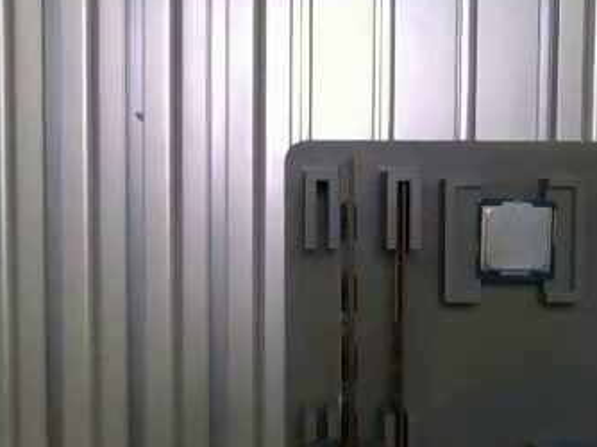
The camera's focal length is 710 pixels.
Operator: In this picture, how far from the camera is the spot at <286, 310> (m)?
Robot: 0.334 meters
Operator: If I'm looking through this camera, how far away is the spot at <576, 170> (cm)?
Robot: 33.0 centimeters
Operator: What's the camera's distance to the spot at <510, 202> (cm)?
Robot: 31.9 centimeters
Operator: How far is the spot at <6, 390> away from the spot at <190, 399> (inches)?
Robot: 3.5 inches
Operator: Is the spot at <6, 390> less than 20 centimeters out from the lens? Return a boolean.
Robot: False
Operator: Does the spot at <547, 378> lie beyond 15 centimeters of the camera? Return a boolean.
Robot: True
